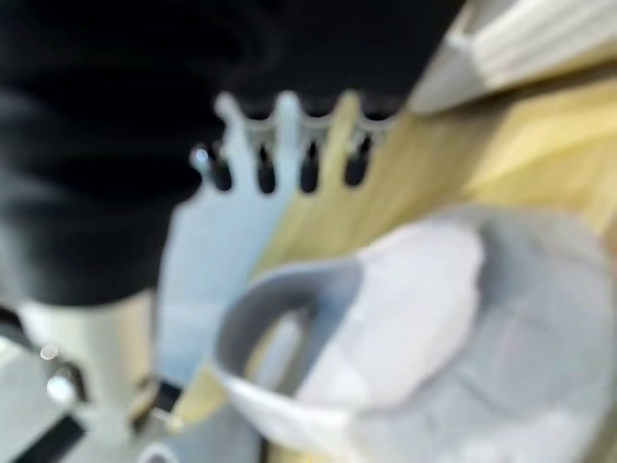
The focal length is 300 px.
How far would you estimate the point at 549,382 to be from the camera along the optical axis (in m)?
0.106

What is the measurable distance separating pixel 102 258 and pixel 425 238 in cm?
14.2

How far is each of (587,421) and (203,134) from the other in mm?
145

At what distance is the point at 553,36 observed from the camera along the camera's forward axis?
0.150 meters

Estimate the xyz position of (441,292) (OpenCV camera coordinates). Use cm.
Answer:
(6.7, 2.1, 14.0)

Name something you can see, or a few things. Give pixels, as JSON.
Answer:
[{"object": "grey slipper", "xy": [434, 328]}]

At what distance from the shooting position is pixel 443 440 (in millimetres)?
109

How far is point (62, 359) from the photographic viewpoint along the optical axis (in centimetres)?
7.6

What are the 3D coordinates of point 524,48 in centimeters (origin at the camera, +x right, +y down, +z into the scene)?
(12.5, -10.7, 16.4)

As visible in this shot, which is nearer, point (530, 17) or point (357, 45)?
point (357, 45)

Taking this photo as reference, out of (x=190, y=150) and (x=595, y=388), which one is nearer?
(x=190, y=150)

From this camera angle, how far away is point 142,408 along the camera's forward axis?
3.99 inches

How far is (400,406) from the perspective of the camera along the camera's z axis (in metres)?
0.117

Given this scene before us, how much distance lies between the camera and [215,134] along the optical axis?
0.062 metres

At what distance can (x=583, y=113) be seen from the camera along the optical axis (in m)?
0.163

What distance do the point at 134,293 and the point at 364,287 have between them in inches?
5.10

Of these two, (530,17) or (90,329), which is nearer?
(90,329)

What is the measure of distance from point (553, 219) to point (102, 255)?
16.6 centimetres
